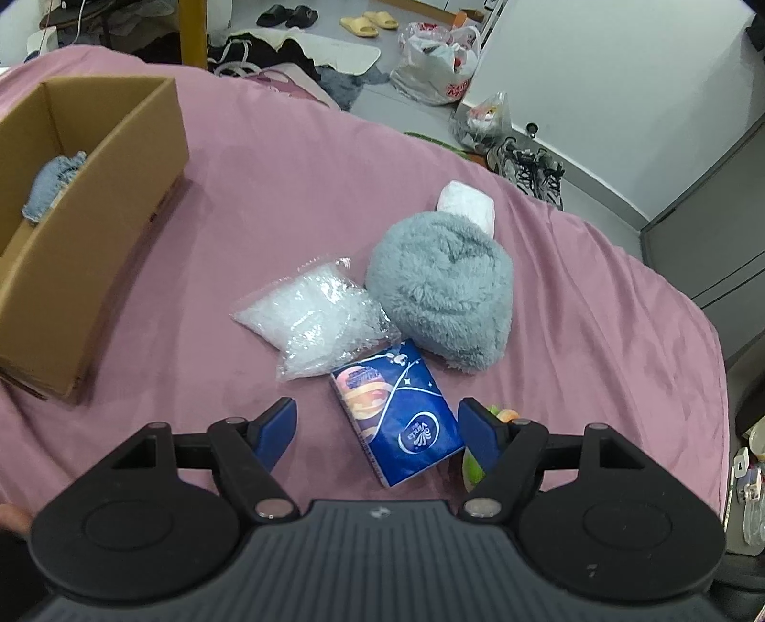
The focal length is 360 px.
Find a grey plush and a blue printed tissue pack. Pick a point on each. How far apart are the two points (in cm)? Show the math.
Grey plush: pixel (439, 277), depth ≈ 17.6 cm
Blue printed tissue pack: pixel (405, 424), depth ≈ 17.8 cm
Offset across the image ≈ 7.7 cm
Depth offset = 17.8 − 17.6 = 0.2 cm
Distance = √(offset across the image² + depth offset²) = √(7.7² + 0.2²) = 7.7 cm
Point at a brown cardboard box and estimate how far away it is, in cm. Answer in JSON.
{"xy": [89, 236], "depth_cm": 13.5}
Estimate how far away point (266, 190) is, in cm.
24.3
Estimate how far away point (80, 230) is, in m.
0.13
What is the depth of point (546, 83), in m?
0.88
